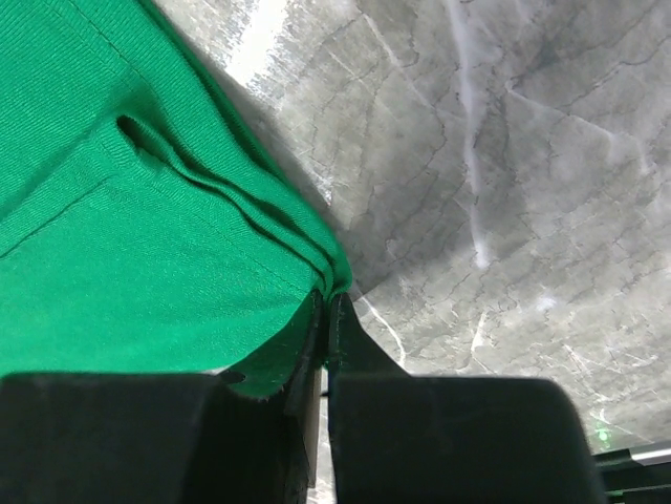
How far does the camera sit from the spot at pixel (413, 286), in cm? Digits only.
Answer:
14.0
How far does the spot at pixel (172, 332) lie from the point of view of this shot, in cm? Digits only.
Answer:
17.8
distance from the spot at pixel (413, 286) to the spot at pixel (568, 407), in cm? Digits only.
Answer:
10.8
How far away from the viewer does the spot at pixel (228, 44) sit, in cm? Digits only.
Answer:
9.4
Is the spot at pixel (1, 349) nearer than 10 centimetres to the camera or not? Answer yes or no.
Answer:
No
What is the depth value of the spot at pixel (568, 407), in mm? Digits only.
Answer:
32
